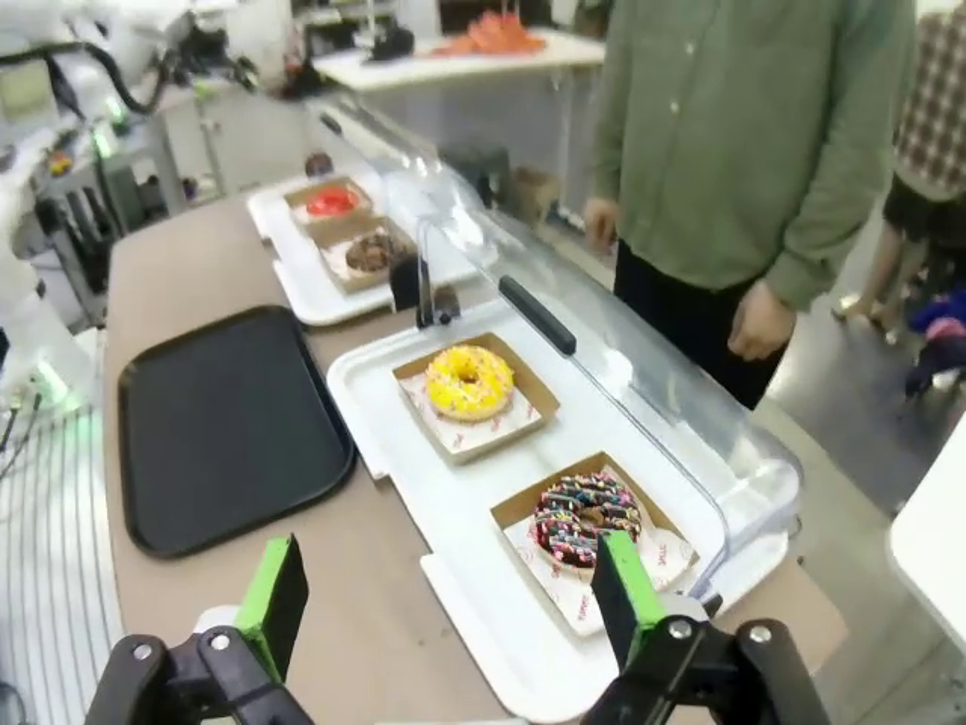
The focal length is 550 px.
Since the white display tray at x=320, y=302 won't move, the yellow donut at x=468, y=378 must go to the left in the image to meet it.
For horizontal centring in the image, the black tray at x=236, y=438 has to move to the right.
Sliding the chocolate donut at x=581, y=506 over to the white display tray at x=320, y=302 would move it in the image in this vertical direction: up.
Taking the white display tray at x=320, y=302 as reference, the chocolate donut at x=581, y=506 appears on the right side in the photo.
toward the white display tray at x=320, y=302, the camera-relative depth direction for the chocolate donut at x=581, y=506: farther
Measured along the camera's axes, the move that sends the white display tray at x=320, y=302 to where the brown box at x=485, y=437 is comes to 21 cm to the right, 16 cm down and 17 cm back.
